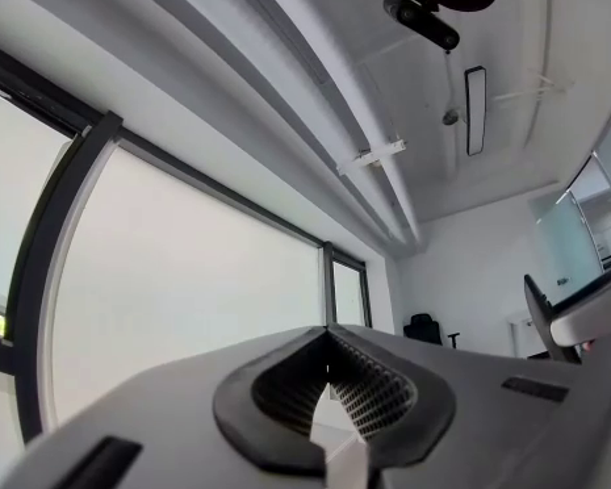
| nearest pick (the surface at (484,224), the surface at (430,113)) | the surface at (430,113) |
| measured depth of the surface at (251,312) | 1.07 metres |
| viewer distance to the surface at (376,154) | 1.03 metres |
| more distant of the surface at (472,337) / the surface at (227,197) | the surface at (472,337) |
